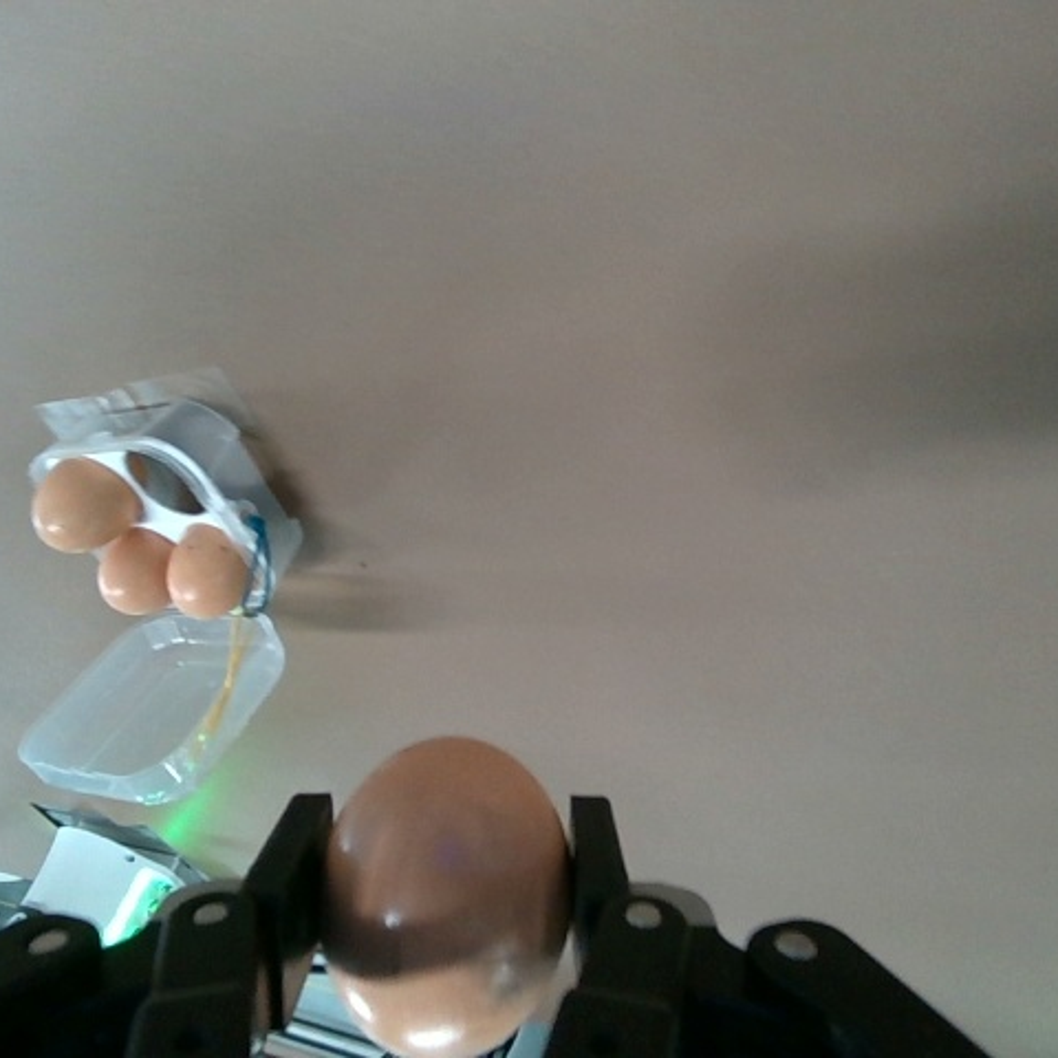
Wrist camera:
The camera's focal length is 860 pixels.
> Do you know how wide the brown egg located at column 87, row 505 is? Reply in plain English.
Measured across, the brown egg located at column 87, row 505 comes to 4.2 centimeters.
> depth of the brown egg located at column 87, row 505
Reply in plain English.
The brown egg located at column 87, row 505 is at a depth of 37.8 centimeters.
